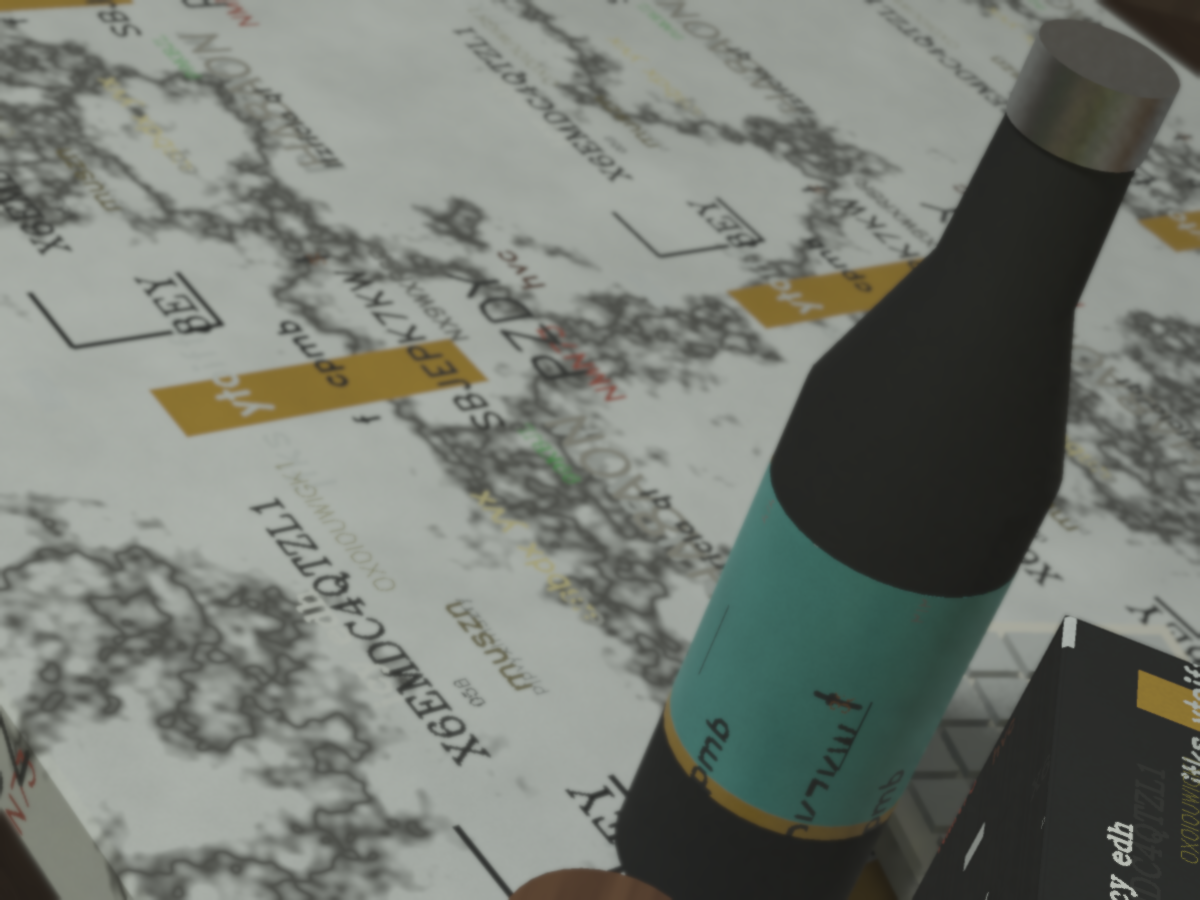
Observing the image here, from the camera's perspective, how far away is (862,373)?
1.714ft

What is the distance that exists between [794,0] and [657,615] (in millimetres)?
440

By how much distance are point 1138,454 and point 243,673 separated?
1.154 ft

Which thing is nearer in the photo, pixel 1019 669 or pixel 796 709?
pixel 796 709

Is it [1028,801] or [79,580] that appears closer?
[1028,801]

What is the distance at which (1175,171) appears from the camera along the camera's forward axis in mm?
1032

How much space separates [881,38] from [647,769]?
1.734ft

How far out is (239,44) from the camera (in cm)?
87.6

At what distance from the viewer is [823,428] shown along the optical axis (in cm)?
52.7

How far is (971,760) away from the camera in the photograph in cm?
65.2

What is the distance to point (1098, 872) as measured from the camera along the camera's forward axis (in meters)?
0.374

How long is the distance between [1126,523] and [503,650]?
0.244 m

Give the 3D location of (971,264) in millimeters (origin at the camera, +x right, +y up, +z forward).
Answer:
(75, 38, 506)

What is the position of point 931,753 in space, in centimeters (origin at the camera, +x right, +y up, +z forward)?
(8.6, -7.9, 64.9)

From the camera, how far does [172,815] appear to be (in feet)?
1.884

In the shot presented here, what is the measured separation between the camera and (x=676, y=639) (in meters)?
0.683

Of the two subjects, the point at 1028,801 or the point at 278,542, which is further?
the point at 278,542
